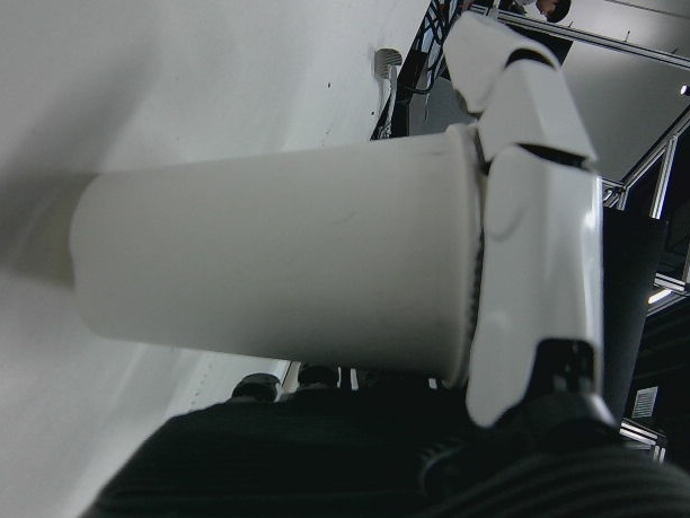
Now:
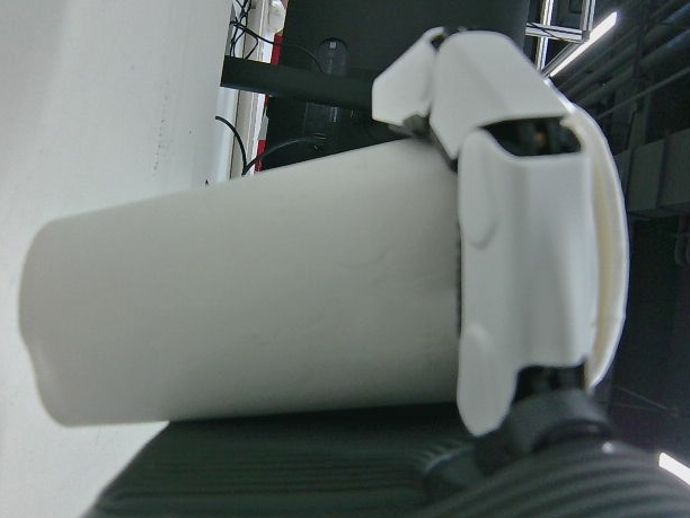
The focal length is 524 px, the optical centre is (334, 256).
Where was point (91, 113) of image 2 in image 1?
[86, 426]
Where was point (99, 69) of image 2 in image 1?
[117, 369]
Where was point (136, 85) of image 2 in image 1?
[171, 367]
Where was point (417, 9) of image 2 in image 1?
hidden
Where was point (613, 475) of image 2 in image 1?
on the gripper
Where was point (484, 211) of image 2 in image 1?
moved
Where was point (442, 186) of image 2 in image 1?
moved
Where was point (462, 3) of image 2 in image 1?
hidden
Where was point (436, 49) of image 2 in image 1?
on the gripper
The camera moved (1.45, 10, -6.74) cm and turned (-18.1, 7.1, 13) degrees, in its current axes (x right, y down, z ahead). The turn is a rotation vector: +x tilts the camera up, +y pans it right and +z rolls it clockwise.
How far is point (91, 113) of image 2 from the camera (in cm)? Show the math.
Match in image 1: (86, 426)
Lens distortion: small
With the camera's turn undone = (86, 426) rotated by (18.1, -7.1, -13) degrees = (49, 319)
Shift in y = 319 - 113 = 206 px
Pixels from centre = 319 - 256 = 63 px
Depth = (focal length * move down - pixels from centre * move ahead) / shift = (524 * 10 - 63 * (-6.74)) / 206 = (5240 - (-424.62)) / 206 = 5664.62 / 206 = 27.5 cm
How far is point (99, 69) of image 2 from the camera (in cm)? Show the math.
Match in image 1: (117, 369)
Lens distortion: small
With the camera's turn undone = (117, 369) rotated by (18.1, -7.1, -13) degrees = (59, 259)
Shift in y = 259 - 69 = 190 px
Pixels from centre = 259 - 256 = 3 px
Depth = (focal length * move down - pixels from centre * move ahead) / shift = (524 * 10 - 3 * (-6.74)) / 190 = (5240 - (-20.22)) / 190 = 5260.22 / 190 = 27.7 cm
